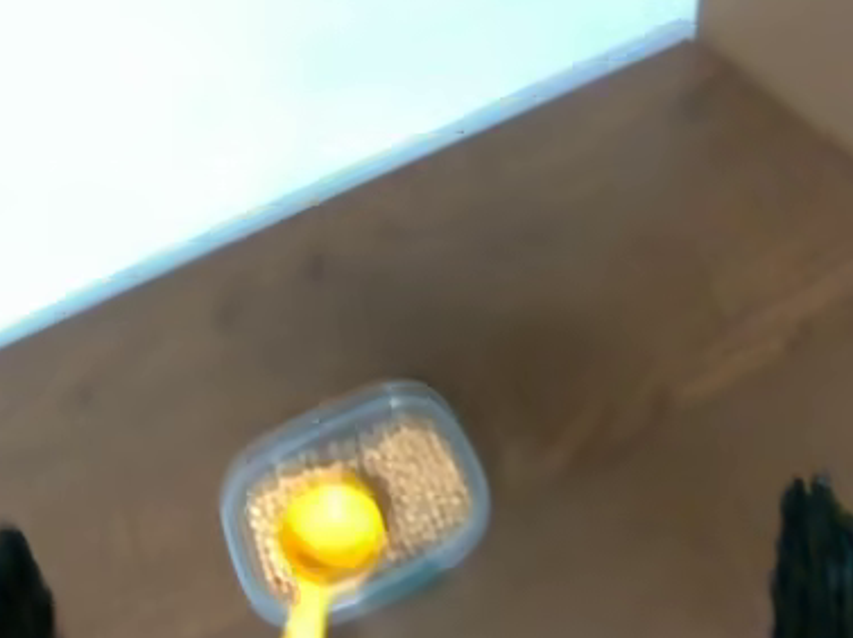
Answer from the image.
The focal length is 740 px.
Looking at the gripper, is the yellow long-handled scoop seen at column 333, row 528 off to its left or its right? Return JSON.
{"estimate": "left"}
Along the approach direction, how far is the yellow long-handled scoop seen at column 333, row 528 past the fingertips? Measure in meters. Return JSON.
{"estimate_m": 0.284}
